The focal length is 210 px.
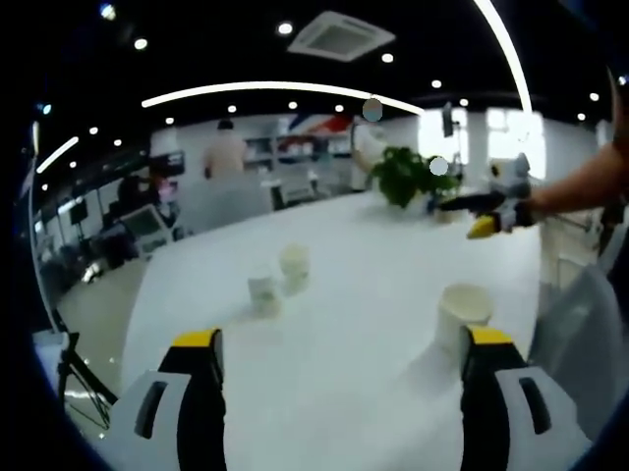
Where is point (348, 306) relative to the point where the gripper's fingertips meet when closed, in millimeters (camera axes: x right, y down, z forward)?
(27, 73, 259)

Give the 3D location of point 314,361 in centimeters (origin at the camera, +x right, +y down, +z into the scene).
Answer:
(-3.0, 17.5, 26.9)

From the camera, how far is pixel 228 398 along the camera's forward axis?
0.196 metres

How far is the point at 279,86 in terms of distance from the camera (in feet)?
9.605

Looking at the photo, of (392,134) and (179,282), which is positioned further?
(392,134)

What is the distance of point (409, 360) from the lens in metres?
0.253

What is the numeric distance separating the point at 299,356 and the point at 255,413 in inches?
4.54

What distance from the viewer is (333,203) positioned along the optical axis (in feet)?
4.049

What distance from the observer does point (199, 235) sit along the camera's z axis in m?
0.906

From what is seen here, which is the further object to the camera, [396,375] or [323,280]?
[323,280]

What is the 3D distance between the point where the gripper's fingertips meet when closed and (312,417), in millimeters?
172

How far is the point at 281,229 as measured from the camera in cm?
86.1

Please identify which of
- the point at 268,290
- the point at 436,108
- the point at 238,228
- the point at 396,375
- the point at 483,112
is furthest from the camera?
the point at 436,108

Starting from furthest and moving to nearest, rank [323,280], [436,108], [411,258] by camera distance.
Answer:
[436,108] → [411,258] → [323,280]

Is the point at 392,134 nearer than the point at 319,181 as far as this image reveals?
No

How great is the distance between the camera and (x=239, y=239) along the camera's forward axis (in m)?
0.773

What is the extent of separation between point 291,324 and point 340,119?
21.765ft

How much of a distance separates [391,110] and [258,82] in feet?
15.787

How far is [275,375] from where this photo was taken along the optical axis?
244 mm

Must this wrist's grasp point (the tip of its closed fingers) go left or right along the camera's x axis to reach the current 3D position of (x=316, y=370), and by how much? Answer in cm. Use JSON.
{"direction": "left", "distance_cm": 2.4}

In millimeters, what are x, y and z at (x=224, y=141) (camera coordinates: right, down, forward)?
(-1236, -1110, 1901)

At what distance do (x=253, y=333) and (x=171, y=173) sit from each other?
2924mm

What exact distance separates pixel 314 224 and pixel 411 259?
47.4 centimetres

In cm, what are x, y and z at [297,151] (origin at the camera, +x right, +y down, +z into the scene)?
(-103.0, -241.4, 519.7)

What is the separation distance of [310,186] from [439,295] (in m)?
2.901

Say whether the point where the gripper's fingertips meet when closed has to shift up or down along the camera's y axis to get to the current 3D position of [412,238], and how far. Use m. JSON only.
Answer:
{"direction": "up", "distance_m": 0.059}

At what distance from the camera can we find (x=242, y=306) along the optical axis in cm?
39.4
